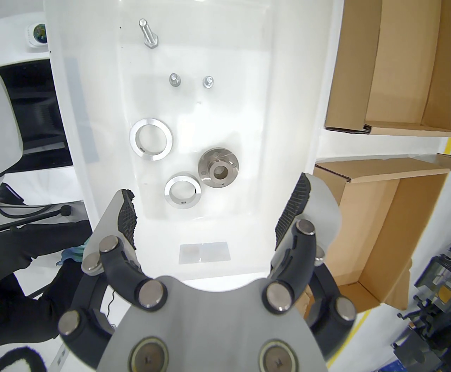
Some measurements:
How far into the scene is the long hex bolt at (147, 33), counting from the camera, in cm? 16.0
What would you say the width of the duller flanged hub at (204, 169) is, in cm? 5.5
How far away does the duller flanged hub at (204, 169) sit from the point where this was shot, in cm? 22.4
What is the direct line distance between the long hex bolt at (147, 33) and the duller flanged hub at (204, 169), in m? 0.154
